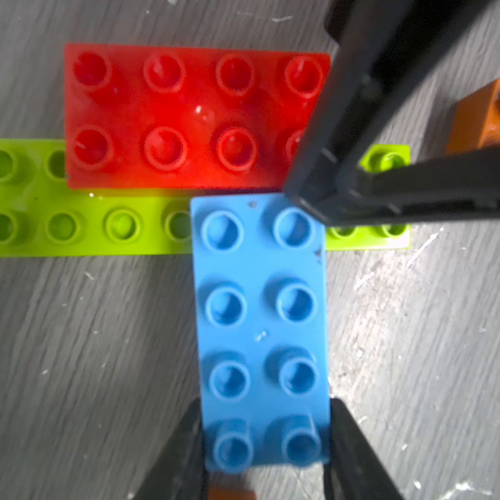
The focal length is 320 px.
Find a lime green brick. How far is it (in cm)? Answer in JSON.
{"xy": [42, 219], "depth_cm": 9.0}
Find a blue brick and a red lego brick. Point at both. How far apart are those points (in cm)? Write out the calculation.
Blue brick: at (258, 241), depth ≈ 7.7 cm
Red lego brick: at (180, 117), depth ≈ 7.9 cm
Difference in the image plane ≈ 3.4 cm
Depth difference = 7.9 − 7.7 = 0.2 cm
Total distance = √(difference in the image plane² + depth difference²) = √(3.4² + 0.2²) = 3.4 cm
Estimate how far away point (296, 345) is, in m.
0.078
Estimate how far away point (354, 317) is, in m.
0.121
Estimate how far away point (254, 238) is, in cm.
7.7
